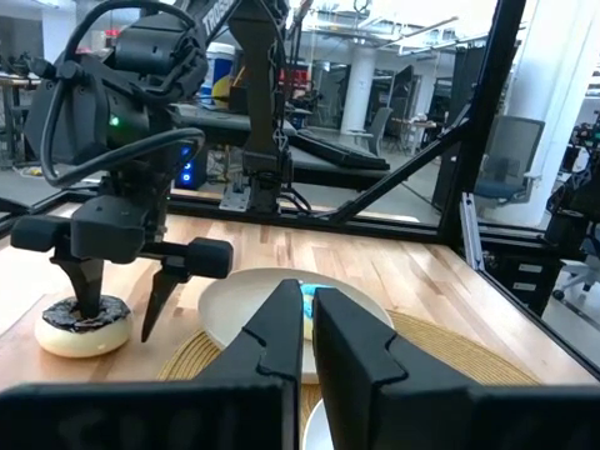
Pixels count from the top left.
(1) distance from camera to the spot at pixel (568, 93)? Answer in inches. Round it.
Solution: approximately 131 in
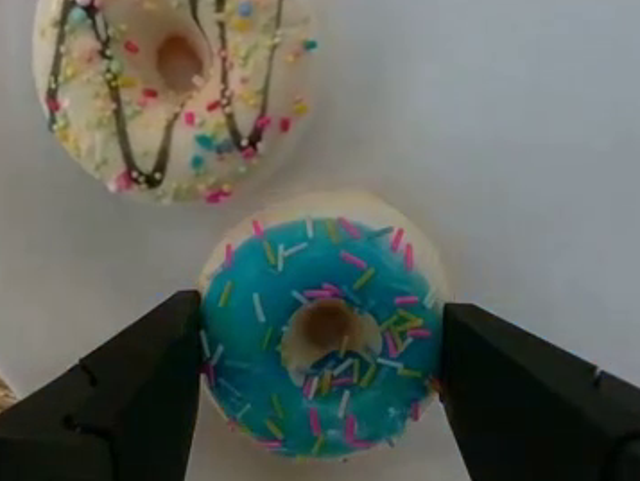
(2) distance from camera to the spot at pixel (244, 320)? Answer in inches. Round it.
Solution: approximately 4 in
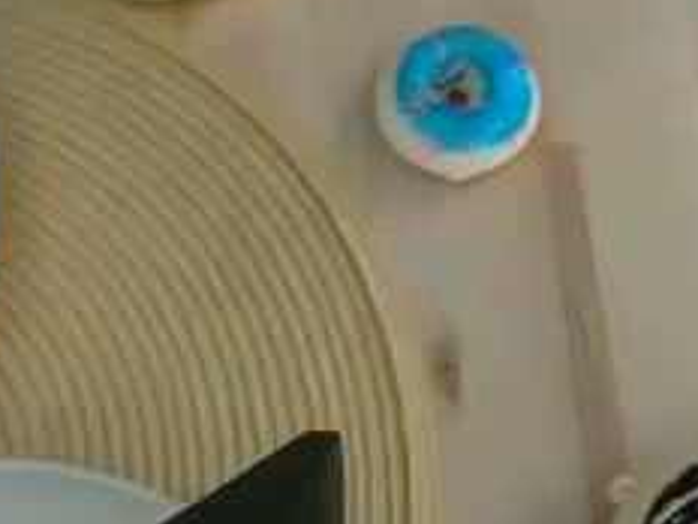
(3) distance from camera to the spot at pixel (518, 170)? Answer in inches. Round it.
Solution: approximately 12 in
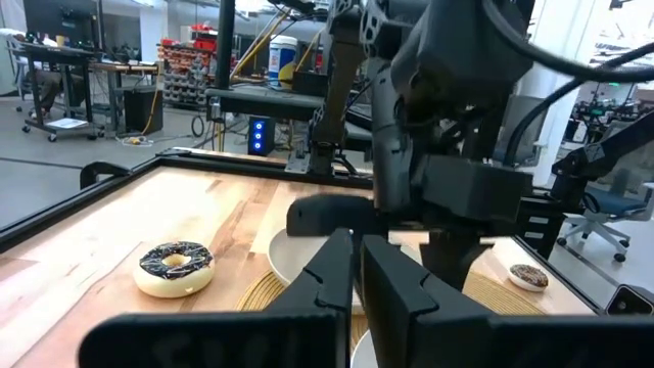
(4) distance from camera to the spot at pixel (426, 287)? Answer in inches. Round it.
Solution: approximately 3 in
